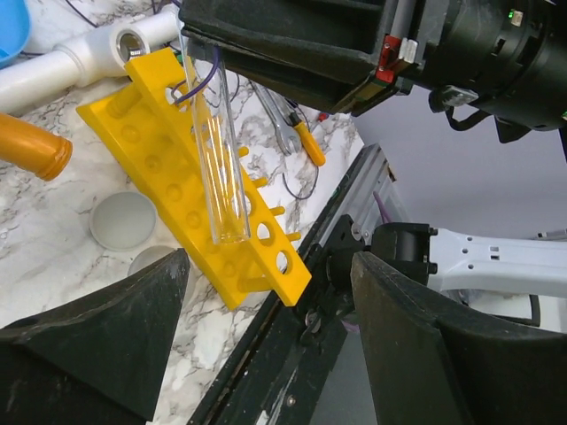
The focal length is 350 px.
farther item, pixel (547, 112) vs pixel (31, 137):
pixel (547, 112)
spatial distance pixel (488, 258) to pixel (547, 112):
23.1 cm
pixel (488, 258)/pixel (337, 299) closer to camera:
pixel (488, 258)
